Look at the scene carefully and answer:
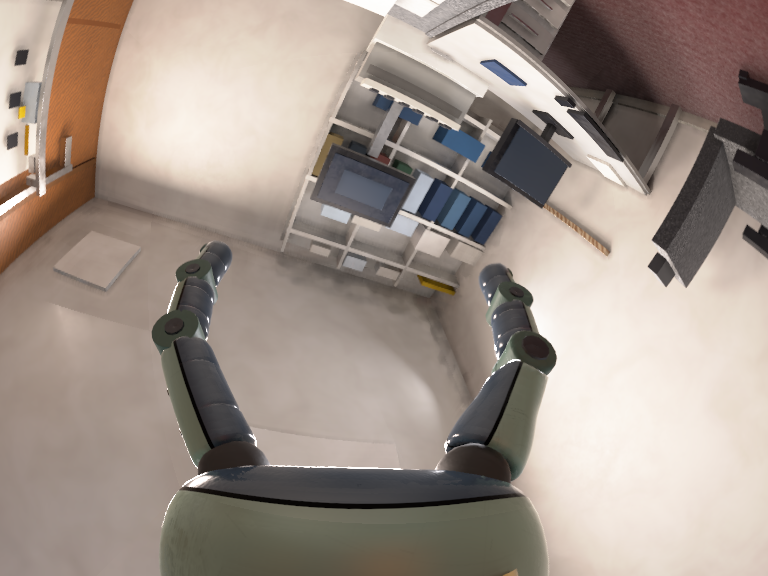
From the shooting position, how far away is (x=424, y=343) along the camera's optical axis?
2.85 m

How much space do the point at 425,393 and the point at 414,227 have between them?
1435 millimetres

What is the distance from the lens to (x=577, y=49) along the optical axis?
4.515 feet

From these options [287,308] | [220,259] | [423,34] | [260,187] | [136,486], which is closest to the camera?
[220,259]

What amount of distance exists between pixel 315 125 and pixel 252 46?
94.6cm

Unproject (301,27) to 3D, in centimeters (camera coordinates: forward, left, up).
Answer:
(173.6, 67.4, 212.9)

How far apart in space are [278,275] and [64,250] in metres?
2.08

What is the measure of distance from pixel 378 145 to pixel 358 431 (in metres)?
1.98

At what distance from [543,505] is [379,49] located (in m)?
3.06

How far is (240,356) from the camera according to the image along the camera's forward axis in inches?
70.62

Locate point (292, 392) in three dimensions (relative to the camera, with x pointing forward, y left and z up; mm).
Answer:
(1779, 584, -667)

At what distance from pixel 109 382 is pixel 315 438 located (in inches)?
50.12

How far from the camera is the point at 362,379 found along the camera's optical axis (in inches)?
84.43

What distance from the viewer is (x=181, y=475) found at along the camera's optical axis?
3.373 feet

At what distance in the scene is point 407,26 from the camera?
1.25 meters

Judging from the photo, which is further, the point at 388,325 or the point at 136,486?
the point at 388,325

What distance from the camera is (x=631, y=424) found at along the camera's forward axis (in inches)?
45.84

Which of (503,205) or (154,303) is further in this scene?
(503,205)

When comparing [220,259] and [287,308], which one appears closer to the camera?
[220,259]

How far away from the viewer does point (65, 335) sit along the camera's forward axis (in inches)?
43.30

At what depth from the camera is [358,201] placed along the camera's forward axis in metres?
2.04

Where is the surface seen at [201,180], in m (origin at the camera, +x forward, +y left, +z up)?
(2.359, 1.731, 1.019)

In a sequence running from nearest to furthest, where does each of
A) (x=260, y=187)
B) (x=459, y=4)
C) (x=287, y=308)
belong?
(x=459, y=4)
(x=287, y=308)
(x=260, y=187)
